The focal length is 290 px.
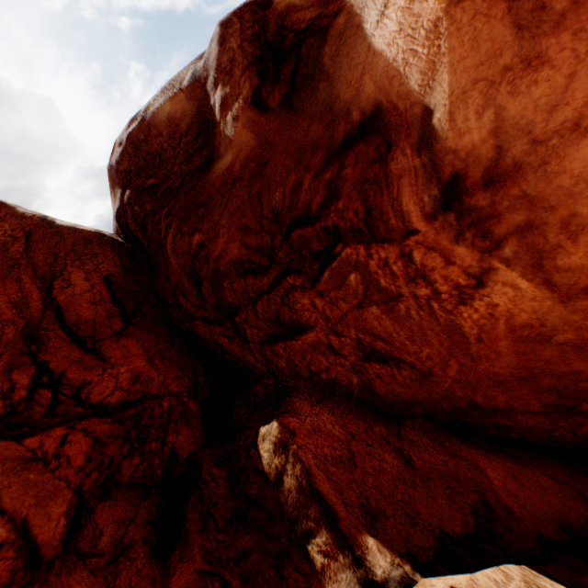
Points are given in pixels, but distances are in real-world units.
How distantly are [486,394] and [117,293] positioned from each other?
1136 cm

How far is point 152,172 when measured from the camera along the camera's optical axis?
10.5 metres

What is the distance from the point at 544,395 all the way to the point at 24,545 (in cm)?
1012

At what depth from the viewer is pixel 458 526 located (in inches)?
208

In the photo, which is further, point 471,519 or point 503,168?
point 471,519

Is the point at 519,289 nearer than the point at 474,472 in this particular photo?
Yes

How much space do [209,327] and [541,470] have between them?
9.37 metres

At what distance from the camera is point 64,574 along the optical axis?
5.32 meters

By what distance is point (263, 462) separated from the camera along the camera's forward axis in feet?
20.5

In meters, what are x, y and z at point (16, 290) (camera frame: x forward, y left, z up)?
(8.02, 7.56, 0.09)

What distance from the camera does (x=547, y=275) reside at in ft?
14.1

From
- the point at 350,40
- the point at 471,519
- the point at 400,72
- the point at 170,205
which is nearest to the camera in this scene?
the point at 400,72

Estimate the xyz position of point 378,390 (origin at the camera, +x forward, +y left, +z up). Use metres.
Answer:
(7.36, -2.10, -2.43)

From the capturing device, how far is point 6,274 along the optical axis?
26.7 feet

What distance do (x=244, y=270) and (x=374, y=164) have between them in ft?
13.2

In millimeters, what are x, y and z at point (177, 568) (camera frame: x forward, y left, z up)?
(5531, 2187, -5160)

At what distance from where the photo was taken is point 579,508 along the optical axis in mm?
5727

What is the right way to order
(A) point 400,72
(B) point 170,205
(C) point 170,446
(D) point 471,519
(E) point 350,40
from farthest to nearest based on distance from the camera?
(B) point 170,205 → (C) point 170,446 → (E) point 350,40 → (D) point 471,519 → (A) point 400,72

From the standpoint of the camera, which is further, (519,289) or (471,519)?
(471,519)

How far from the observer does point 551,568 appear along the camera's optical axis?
407cm

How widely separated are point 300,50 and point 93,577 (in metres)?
11.3

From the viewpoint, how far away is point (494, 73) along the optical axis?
396 cm

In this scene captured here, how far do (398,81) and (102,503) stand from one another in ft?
33.8
